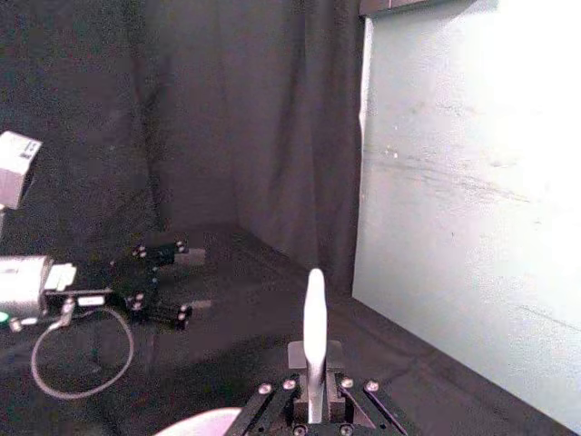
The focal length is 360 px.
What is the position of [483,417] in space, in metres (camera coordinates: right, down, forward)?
(0.191, 0.196, 0.349)

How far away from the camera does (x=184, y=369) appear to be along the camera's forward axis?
40.9 centimetres

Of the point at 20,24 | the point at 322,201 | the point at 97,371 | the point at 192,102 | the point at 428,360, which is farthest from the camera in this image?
the point at 322,201

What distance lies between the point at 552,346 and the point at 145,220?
2.729 feet

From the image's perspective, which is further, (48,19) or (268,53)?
(268,53)

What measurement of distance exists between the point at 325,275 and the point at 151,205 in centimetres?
47.6

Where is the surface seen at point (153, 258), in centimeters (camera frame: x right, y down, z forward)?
(-14.9, 4.3, 39.2)

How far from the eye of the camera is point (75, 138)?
685 mm

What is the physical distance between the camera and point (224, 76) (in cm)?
77.3

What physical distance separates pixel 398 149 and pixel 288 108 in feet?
0.889

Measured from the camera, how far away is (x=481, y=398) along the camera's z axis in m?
0.370

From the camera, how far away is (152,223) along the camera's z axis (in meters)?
0.814

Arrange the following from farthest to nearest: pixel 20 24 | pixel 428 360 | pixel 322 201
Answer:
pixel 322 201, pixel 20 24, pixel 428 360

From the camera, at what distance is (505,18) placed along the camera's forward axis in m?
0.589

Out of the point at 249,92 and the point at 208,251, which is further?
the point at 249,92

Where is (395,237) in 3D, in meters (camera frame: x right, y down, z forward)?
(0.251, 0.045, 0.852)

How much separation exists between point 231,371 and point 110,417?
12.6 centimetres

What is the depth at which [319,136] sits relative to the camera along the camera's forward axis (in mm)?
863

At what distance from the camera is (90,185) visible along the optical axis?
0.724 meters

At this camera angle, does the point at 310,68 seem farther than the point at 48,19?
Yes

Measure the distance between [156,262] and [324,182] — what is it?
22.60 inches

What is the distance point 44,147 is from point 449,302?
2.848 feet

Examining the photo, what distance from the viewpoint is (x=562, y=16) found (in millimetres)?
530
